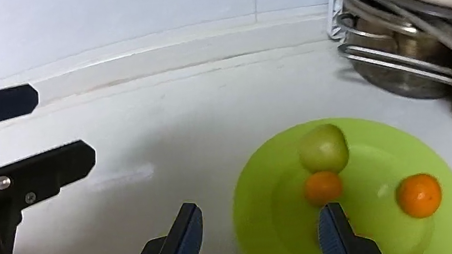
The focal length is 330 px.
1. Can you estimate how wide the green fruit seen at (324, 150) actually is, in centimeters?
4.7
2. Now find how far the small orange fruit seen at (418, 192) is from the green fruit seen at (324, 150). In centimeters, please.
9.4
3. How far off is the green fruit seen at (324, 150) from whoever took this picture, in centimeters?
28.9
